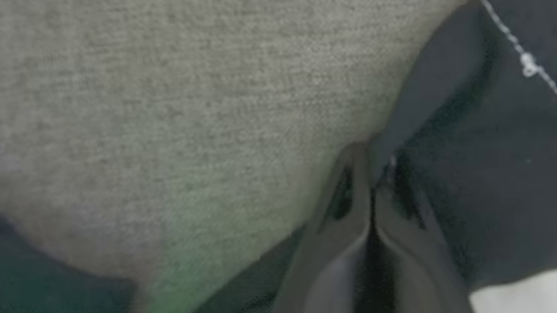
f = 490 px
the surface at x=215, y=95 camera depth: 10 centimeters
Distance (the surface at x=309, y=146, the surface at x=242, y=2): 3 centimeters
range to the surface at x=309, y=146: 10 centimeters
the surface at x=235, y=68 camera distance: 10 centimeters
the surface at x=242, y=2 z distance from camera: 10 centimeters
